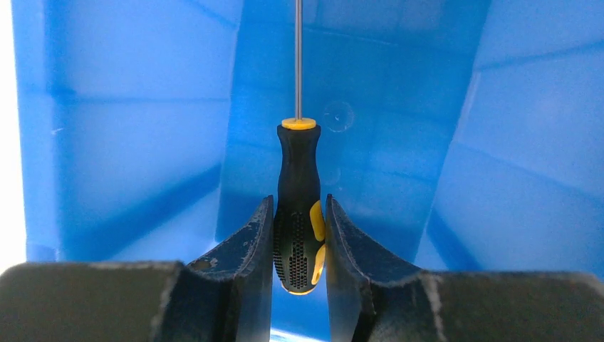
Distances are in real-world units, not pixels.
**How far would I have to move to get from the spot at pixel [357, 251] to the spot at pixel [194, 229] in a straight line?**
Roughly 11.2 cm.

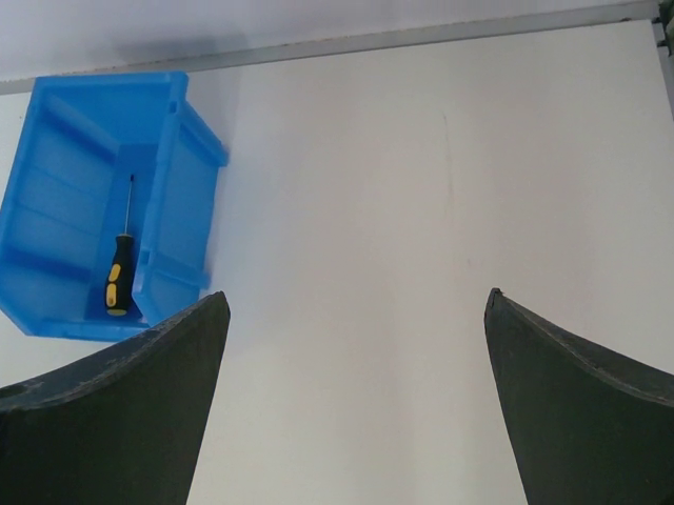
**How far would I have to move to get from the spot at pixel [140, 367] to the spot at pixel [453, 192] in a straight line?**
Roughly 39.8 cm.

